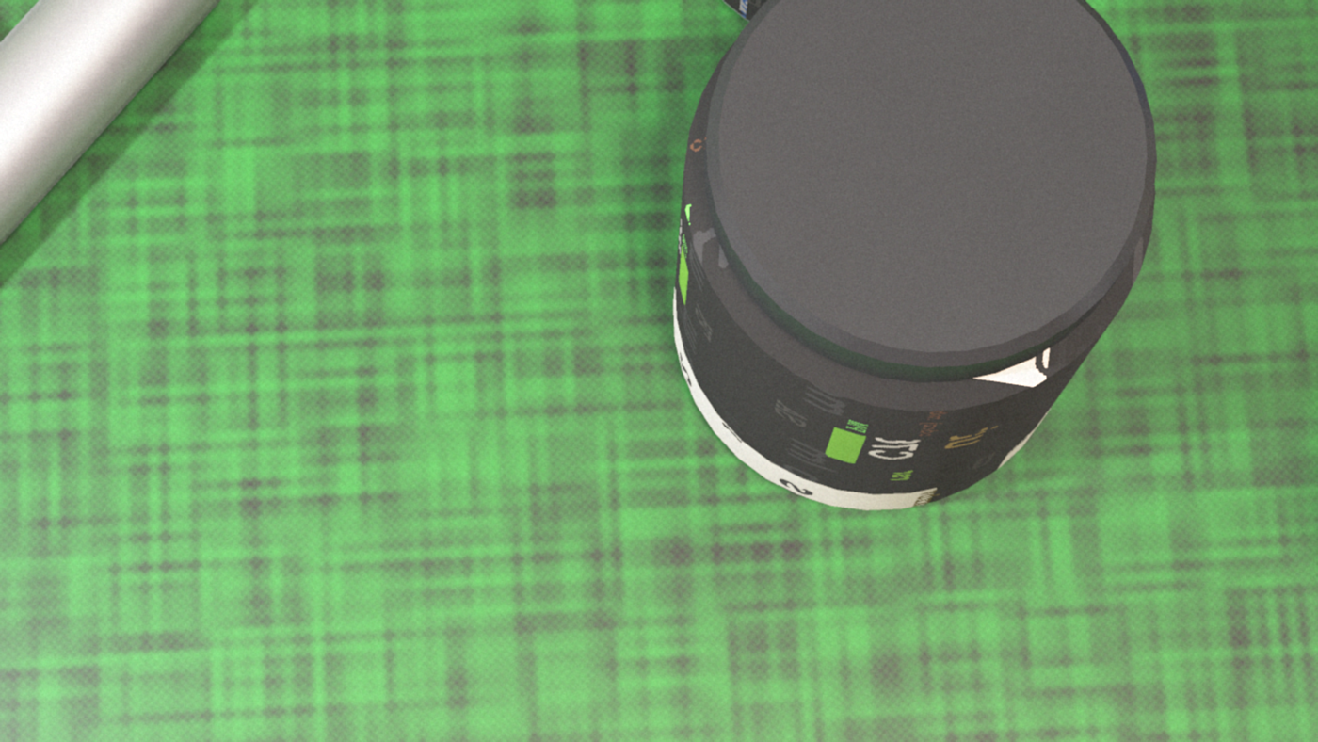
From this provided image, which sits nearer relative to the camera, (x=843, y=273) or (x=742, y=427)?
(x=843, y=273)

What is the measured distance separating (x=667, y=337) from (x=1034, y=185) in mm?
129

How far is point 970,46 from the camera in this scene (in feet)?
1.462

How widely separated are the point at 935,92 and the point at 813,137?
2.2cm

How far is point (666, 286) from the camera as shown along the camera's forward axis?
0.555 meters

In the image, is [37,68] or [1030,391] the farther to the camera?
[37,68]

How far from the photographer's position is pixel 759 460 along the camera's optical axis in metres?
0.530

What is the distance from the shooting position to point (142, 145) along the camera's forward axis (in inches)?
22.06

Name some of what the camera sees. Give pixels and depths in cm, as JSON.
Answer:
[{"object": "jar", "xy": [906, 235], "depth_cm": 43.8}]

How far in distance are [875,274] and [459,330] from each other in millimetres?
139

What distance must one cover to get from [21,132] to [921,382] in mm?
199

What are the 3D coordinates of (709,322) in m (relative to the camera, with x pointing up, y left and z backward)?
(0.009, -0.009, -0.477)

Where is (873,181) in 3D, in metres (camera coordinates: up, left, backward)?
(0.031, -0.035, -0.440)

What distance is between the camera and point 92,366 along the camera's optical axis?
1.802 ft

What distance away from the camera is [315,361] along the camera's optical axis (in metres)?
0.550

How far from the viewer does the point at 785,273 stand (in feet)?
1.430

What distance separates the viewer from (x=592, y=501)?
544 mm

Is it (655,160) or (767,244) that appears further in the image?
(655,160)
